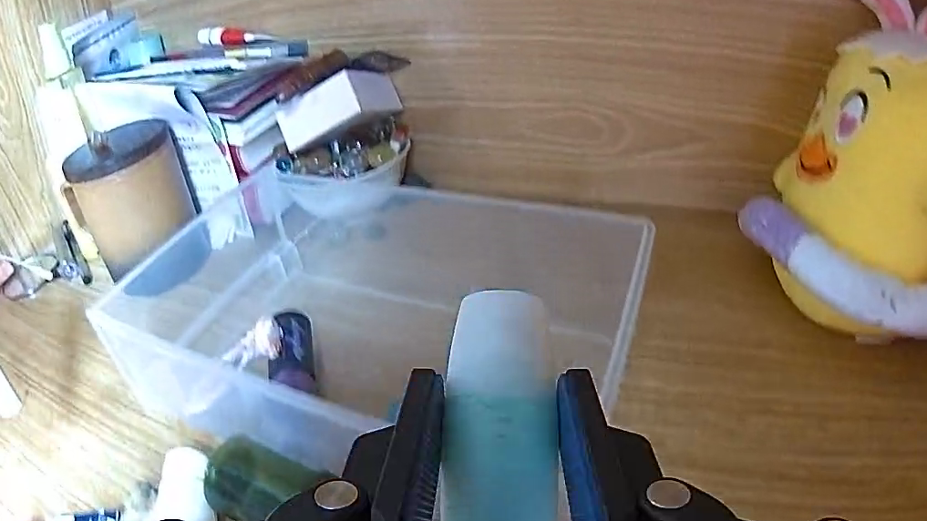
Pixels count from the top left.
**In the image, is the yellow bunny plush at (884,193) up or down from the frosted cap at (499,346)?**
up

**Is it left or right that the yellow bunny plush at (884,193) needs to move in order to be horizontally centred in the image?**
left

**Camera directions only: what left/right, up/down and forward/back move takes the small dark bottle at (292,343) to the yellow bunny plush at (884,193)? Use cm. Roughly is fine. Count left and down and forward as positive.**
[-30, -8, -6]

